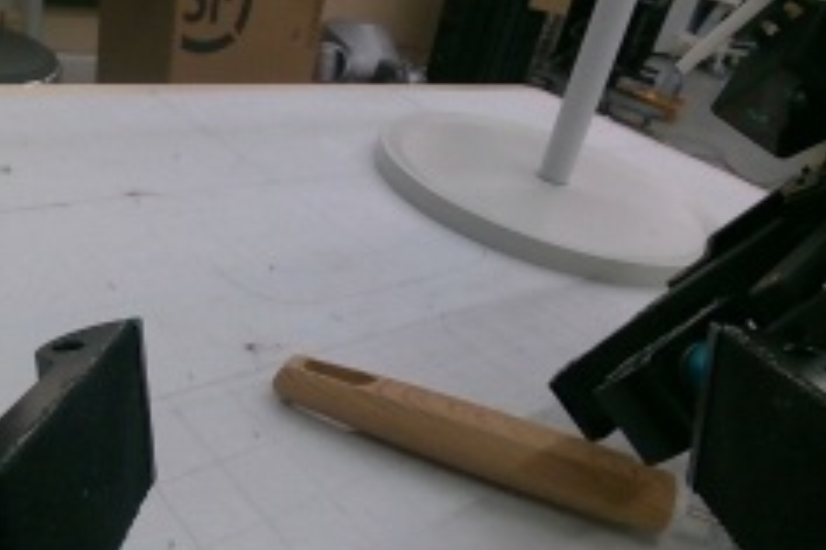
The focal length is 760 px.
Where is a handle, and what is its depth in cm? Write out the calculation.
Position in the image: (449, 432)
Edges: (281, 372), (674, 509)
Apparent span = √((674 − 281)² + (509 − 372)²) = 416 px
True span ≈ 12.1 cm
Depth = focal length × true span ÷ apparent span = 760 × 12.1 ÷ 416 = 22.1 cm
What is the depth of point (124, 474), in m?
0.086
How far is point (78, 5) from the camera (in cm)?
240.5
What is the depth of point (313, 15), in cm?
204.8
